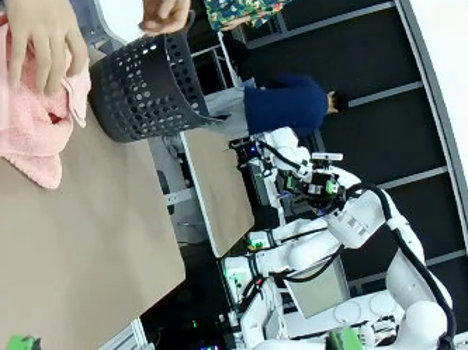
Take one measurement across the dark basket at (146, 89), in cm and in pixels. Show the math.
Real size ≈ 20.2 cm
Opposite edges: (131, 44), (161, 135)
Size in pixels = sqrt((161 - 131)^2 + (135 - 44)^2) = 96 px
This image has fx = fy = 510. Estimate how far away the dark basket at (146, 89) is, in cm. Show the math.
Distance = focal length * real size / size in pixels = 510 * 20.2 / 96 = 107.3 cm
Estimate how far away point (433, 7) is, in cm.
410.1
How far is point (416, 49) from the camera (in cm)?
440.4
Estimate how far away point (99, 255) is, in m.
0.893
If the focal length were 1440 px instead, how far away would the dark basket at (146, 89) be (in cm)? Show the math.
Distance = focal length * real size / size in pixels = 1440 * 20.2 / 96 = 303.0 cm
